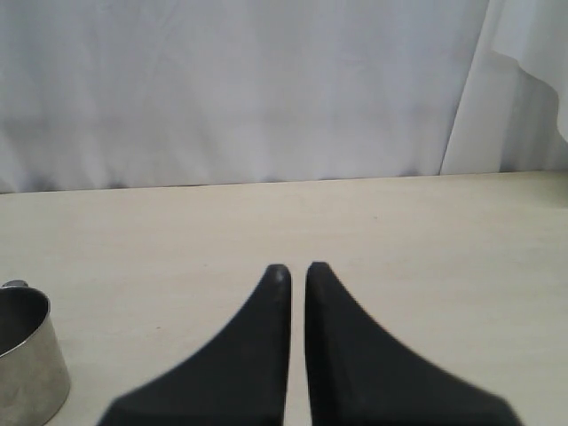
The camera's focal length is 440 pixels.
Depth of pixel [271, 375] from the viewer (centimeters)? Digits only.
6.3
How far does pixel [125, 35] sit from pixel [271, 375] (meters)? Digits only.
0.608
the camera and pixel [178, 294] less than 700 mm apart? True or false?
true
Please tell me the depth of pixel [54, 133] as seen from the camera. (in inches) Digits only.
25.2
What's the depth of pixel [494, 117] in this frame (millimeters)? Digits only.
691
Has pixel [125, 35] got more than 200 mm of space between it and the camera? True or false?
true
